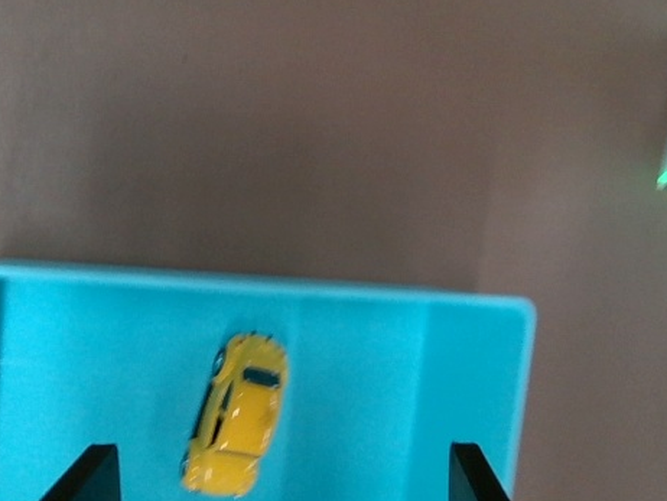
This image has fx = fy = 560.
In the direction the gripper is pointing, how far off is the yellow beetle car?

169 mm

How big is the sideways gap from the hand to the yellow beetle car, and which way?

left: 41 mm

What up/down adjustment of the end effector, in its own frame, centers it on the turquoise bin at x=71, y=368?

down: 28 mm

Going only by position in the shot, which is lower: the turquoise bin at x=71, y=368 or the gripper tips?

the gripper tips

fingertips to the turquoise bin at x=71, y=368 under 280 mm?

yes

